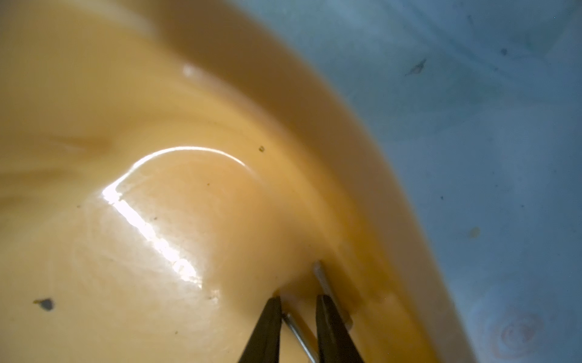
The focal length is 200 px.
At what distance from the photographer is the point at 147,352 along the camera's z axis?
0.304 feet

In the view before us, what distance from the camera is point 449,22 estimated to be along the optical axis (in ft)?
0.273

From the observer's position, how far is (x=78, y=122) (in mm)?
64

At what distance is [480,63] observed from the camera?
0.292 ft

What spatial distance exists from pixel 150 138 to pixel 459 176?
5.31 inches

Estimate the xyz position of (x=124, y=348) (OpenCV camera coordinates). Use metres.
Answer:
(-0.076, 0.067, 0.091)

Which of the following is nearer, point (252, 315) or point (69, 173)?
point (69, 173)

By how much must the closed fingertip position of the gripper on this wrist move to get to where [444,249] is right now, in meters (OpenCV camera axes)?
(0.079, -0.020, 0.013)

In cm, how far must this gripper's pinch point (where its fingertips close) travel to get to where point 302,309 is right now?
0.6

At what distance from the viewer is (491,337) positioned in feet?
0.425

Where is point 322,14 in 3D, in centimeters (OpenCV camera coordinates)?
(1.0, -6.0, 7.6)

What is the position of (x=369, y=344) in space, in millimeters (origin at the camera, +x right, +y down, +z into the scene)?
(41, 79, 110)

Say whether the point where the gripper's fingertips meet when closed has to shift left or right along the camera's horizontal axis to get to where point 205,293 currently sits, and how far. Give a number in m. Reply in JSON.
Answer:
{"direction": "left", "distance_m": 0.039}

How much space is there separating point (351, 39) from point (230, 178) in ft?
0.226

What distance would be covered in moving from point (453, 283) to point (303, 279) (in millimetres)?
88

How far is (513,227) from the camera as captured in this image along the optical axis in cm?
11.2

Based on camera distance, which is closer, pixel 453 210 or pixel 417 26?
pixel 417 26

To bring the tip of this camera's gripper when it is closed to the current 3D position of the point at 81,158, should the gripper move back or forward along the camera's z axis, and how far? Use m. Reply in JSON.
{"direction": "back", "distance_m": 0.027}

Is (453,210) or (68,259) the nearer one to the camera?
(68,259)

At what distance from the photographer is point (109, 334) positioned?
0.088 meters

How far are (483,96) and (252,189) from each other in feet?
0.363

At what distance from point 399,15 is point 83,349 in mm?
185

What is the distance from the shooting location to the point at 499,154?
0.330ft

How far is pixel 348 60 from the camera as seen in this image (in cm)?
8.0
